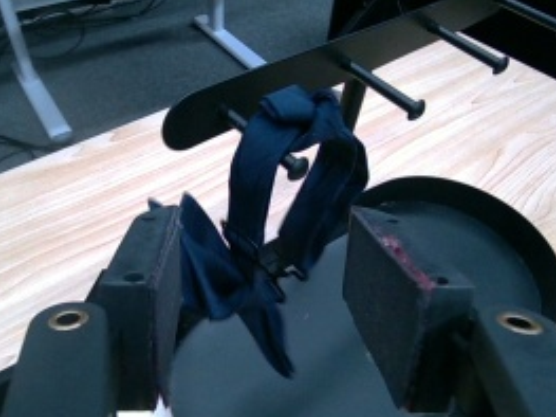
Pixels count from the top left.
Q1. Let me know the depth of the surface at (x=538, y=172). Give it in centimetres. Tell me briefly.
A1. Somewhere near 45.8 centimetres.

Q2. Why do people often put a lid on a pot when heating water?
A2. A lid traps heat and steam, so the water boils sooner and less energy is wasted.

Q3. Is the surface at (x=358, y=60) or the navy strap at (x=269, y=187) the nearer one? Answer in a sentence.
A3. It's the navy strap at (x=269, y=187).

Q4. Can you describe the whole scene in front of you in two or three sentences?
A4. A navy bow tie hangs by its band from a peg on a black rack, above a round dark tray. The rack stands on a table with a light wood-grain top, and my two dark gripper fingers are on either side of the view. Behind the table there's a grey floor with pale metal legs and some cables.

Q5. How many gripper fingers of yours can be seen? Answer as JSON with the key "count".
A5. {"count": 2}

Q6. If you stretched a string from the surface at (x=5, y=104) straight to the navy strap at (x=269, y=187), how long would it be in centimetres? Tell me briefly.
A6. Just about 161.4 centimetres.

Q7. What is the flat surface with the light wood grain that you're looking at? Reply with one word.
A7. Table

